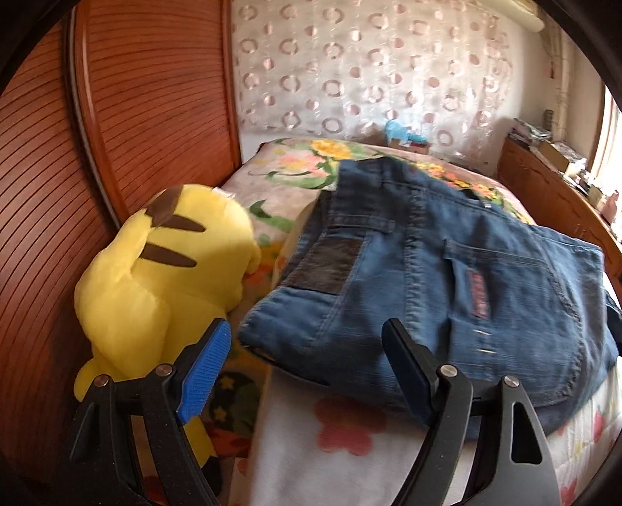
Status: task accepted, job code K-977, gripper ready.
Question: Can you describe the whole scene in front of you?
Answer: I'm looking at a bed with floral bedding, with a folded piece of blue denim lying on top and a yellow plush toy leaning by the curved wooden panel on the left. Behind the bed is a pale wall covering with a circle pattern, and on the right a wooden cabinet holds assorted items.

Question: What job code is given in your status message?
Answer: Job code K-977.

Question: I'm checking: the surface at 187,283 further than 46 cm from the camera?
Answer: Nope

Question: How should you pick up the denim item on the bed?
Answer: Pinch a thick fold or seam of the fabric firmly and lift slowly so that it doesn't slip or drag the bedding along.

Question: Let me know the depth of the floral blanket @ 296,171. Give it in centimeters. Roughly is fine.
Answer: 81

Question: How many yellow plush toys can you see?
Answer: I can see one yellow plush toy.

